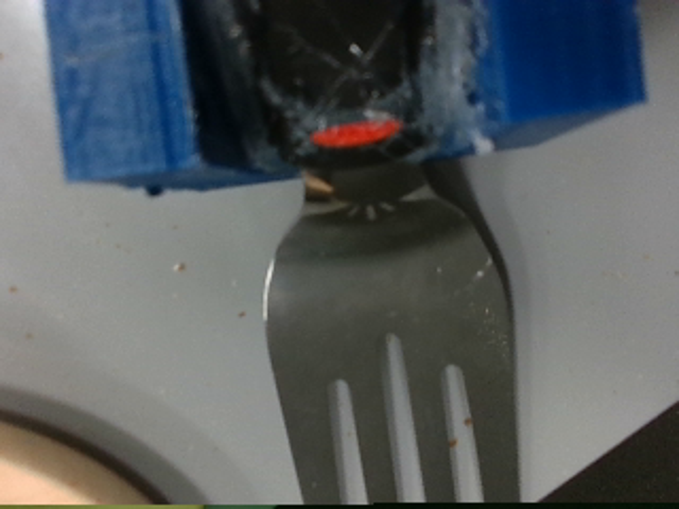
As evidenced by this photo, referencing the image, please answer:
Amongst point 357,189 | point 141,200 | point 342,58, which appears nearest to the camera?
point 342,58

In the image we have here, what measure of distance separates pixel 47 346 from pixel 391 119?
0.084 metres

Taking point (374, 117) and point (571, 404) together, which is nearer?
point (374, 117)

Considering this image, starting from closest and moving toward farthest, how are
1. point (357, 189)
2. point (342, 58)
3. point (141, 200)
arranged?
point (342, 58)
point (357, 189)
point (141, 200)

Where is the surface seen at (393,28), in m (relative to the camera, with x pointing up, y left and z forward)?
(0.021, -0.004, 0.061)

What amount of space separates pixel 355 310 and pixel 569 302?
38 mm

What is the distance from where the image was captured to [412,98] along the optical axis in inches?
2.62

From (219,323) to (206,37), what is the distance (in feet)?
0.220

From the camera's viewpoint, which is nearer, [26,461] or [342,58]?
[342,58]

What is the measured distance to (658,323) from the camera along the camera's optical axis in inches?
4.63

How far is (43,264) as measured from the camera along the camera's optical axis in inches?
4.45

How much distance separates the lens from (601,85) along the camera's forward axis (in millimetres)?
54

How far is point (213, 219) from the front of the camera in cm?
11.0

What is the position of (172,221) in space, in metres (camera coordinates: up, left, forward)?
(0.005, 0.030, 0.110)

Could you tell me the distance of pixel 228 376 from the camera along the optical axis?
0.397ft

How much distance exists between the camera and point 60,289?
0.115 meters

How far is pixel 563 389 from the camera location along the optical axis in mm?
123

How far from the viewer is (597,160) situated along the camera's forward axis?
0.106 m

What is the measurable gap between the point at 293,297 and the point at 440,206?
0.031m

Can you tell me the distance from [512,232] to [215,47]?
0.066 m

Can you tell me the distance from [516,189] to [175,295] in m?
0.062

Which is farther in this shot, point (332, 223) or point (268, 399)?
point (268, 399)

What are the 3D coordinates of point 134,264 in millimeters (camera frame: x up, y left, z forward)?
(-2, 37, 113)
